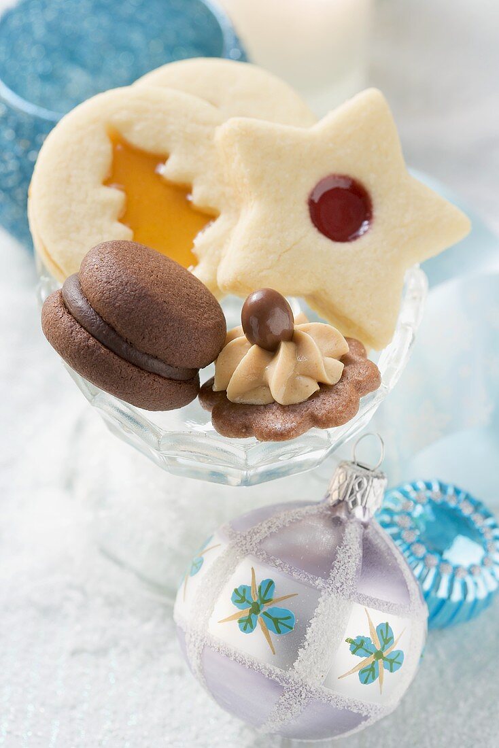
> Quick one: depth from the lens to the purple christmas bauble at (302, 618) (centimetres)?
31
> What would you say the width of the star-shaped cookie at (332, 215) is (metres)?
0.06
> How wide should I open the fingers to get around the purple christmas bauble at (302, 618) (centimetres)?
6
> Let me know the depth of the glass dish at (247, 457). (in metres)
0.31
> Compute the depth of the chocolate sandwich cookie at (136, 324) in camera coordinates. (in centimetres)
29
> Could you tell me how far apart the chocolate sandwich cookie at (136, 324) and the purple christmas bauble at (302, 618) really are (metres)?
0.08
